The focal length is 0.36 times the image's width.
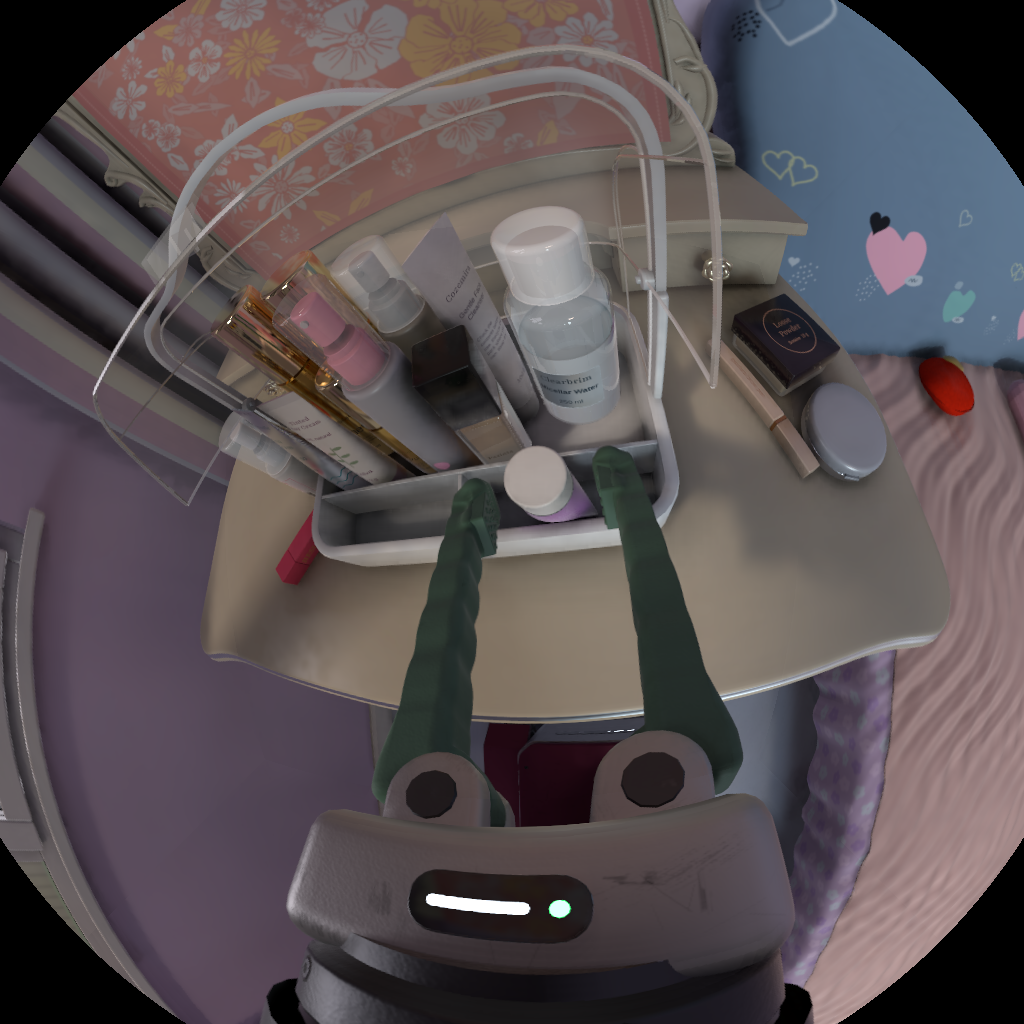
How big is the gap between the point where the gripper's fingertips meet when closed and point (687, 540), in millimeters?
116

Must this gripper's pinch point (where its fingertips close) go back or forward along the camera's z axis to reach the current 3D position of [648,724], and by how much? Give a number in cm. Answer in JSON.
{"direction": "back", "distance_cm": 12.0}

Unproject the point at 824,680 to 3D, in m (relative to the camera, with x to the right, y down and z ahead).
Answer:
(0.638, 0.344, 0.496)

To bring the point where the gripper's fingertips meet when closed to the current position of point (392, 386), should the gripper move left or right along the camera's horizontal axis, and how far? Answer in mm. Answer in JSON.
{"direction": "left", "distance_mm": 72}

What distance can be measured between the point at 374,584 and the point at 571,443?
0.192m

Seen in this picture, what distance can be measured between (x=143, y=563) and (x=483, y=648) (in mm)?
642

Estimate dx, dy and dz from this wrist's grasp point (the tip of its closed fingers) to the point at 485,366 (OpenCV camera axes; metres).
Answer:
(-0.029, -0.064, 0.006)

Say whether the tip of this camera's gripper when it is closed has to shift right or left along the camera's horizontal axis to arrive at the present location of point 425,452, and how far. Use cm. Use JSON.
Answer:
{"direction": "left", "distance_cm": 6.8}

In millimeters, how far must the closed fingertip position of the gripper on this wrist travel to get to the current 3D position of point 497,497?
98

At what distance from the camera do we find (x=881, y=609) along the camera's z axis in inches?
6.26

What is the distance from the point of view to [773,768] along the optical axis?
64.2cm

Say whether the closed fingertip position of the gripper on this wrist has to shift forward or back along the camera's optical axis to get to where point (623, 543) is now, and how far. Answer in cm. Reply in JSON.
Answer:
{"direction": "back", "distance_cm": 6.9}

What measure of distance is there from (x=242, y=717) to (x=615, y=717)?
766mm

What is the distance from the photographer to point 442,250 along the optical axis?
0.477 feet

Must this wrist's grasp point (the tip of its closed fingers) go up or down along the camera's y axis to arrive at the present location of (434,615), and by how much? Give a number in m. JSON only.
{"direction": "down", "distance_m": 0.039}

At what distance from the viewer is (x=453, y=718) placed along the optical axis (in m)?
0.066

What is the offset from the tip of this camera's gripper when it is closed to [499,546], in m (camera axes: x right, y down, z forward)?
(-0.023, 0.032, 0.043)

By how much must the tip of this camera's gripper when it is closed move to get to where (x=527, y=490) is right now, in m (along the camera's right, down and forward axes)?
(-0.009, 0.002, -0.020)

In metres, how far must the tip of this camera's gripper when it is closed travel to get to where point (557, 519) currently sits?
0.019

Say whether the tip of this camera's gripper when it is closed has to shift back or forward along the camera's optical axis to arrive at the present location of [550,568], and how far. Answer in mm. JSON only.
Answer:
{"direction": "forward", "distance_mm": 72}
